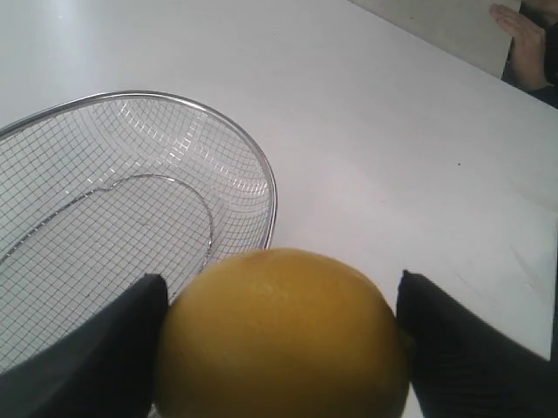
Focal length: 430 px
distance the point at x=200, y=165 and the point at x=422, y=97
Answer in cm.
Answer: 33.0 cm
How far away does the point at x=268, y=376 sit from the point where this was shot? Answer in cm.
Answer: 7.8 cm
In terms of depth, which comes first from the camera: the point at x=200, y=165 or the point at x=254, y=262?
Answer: the point at x=254, y=262
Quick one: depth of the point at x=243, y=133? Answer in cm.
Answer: 36.0 cm
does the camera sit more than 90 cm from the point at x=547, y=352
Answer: no
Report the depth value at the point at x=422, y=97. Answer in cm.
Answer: 56.2 cm
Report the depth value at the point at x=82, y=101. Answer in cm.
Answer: 34.3 cm
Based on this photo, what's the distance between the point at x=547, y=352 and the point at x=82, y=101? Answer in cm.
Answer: 43.8 cm
